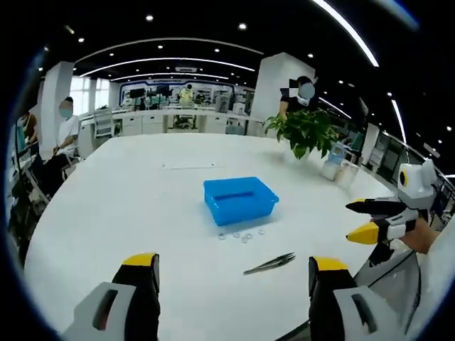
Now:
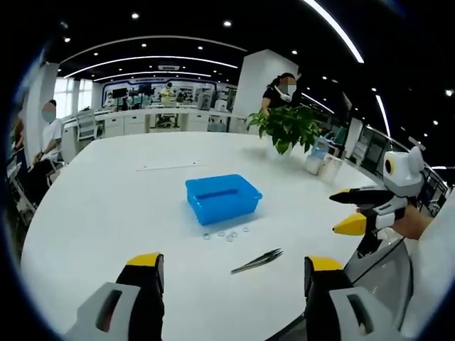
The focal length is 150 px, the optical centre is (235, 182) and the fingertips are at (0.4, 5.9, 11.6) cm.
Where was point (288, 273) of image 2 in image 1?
[299, 277]
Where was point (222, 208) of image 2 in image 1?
[239, 210]
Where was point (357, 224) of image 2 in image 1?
[370, 233]
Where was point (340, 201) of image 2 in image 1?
[355, 210]
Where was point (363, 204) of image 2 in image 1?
[377, 214]
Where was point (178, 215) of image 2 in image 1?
[195, 215]
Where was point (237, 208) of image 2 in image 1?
[253, 210]
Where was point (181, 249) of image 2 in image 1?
[196, 248]
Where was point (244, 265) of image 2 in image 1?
[257, 267]
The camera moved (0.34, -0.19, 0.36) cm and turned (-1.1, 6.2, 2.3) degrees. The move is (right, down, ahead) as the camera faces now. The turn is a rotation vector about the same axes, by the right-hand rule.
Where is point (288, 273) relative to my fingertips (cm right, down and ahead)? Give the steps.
In image 1: (299, 277)
Lens distortion: too large to triangulate
Estimated depth ~ 25.1 cm
Right of the camera ~ 11.0 cm
Down from the camera ~ 18.6 cm
Offset = (right, down, depth) - fingertips = (11.0, 18.6, 25.1) - (0.4, 5.9, 11.6) = (10.6, 12.7, 13.5) cm
Between the fingers? no
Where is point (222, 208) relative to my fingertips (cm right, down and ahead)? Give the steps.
In image 1: (239, 210)
Lens distortion: small
Corrected for the turn = (239, 210) rotated by (1.1, -6.2, -2.3) degrees = (224, 207)
Disparity in x = 224 - 222 = 2 px, too small to triangulate
Estimated depth ~ 32.9 cm
Right of the camera ~ -2.7 cm
Down from the camera ~ 5.7 cm
Offset = (right, down, depth) - fingertips = (-2.7, 5.7, 32.9) - (0.4, 5.9, 11.6) = (-3.1, -0.2, 21.3) cm
Between the fingers? no
